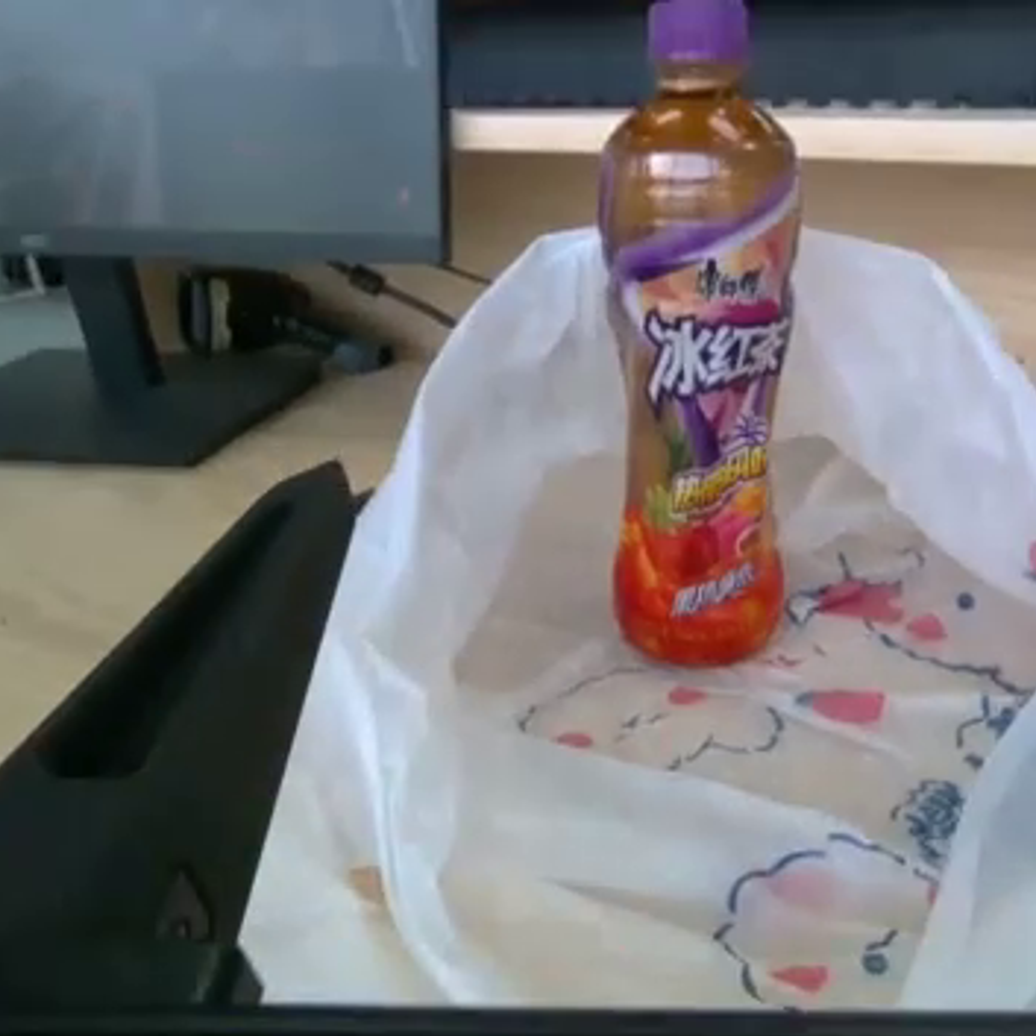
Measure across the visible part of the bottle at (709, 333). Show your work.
Actual size: about 5.5 cm
Edge pixels: (617, 333), (790, 333)
Size in pixels = 790 - 617 = 173 px
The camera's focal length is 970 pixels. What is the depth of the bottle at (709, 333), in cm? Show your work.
Distance from the camera = focal length * actual size / size in pixels = 970 * 5.5 / 173 = 30.8 cm
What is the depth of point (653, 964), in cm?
23.8
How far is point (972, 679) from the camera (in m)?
0.361
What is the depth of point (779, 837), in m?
0.284
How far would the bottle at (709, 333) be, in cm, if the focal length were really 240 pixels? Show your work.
Distance from the camera = focal length * actual size / size in pixels = 240 * 5.5 / 173 = 7.6 cm
